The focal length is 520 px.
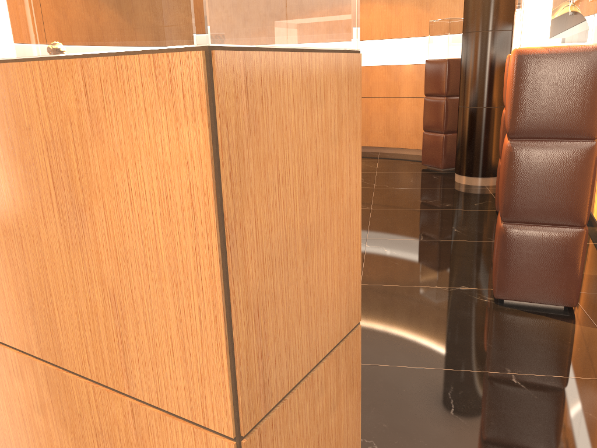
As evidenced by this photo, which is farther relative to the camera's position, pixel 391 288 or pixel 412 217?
pixel 412 217

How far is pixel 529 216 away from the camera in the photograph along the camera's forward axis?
2.96 metres

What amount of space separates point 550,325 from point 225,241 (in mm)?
2775

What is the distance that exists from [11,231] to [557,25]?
110 inches

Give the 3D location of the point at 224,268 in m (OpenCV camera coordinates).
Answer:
(-0.09, 0.06, 0.64)

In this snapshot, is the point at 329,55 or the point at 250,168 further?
the point at 329,55

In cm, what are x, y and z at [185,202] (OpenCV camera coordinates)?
(-14, -3, 64)

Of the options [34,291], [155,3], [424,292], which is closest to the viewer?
[155,3]

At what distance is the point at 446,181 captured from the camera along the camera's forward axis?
661 cm

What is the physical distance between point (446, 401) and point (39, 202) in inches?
78.5

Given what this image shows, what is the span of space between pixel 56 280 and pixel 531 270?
9.27 ft

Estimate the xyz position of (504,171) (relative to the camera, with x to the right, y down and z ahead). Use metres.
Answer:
(1.18, -0.30, 2.96)

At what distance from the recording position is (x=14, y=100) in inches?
30.4

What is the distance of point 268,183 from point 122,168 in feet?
0.64

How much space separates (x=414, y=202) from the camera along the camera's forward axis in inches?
222

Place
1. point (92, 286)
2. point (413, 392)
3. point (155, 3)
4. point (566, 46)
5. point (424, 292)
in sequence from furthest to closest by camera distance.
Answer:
point (424, 292) > point (566, 46) > point (413, 392) > point (92, 286) > point (155, 3)

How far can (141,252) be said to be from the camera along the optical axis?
710mm

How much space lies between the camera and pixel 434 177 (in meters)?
6.84

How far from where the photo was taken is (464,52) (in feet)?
19.9

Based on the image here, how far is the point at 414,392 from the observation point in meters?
2.35

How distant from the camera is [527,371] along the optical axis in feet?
8.15

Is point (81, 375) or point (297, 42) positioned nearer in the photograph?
point (297, 42)

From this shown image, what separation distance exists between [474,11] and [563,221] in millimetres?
3797
